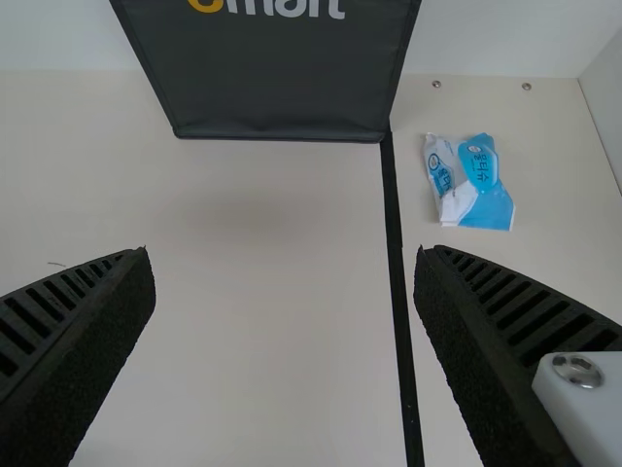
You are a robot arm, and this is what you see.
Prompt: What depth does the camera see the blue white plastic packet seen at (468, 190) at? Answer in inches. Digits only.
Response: 18

